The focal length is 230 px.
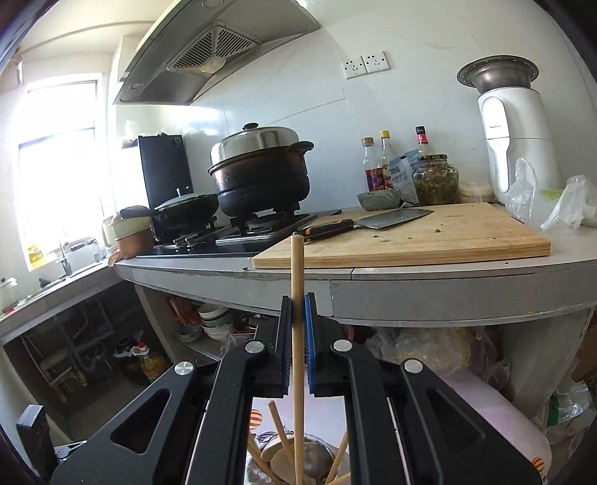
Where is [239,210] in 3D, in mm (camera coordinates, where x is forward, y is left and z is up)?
(571, 144, 91)

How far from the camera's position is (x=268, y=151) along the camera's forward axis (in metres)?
0.515

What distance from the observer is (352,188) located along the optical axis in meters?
0.796

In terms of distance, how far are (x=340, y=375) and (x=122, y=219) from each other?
1.110 metres

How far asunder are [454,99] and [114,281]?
1.683 meters

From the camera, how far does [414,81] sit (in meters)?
0.551

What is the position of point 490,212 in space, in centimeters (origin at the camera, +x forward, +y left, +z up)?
(32.3, -37.7, 6.7)

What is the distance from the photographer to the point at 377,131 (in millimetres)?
686

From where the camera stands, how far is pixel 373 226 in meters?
0.376

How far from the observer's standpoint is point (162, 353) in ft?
3.375

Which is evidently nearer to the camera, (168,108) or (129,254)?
(129,254)

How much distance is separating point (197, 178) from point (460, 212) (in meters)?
1.276

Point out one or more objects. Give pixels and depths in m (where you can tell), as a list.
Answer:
- cleaver (377, 220)
- wooden cutting board (429, 235): 0.284 m
- chopstick (297, 299): 0.122 m
- white appliance (519, 142)

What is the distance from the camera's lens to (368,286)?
26.9 cm

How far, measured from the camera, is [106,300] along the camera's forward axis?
1076mm

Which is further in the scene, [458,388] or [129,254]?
[129,254]

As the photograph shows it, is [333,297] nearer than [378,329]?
Yes

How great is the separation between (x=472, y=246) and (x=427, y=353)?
0.311 metres
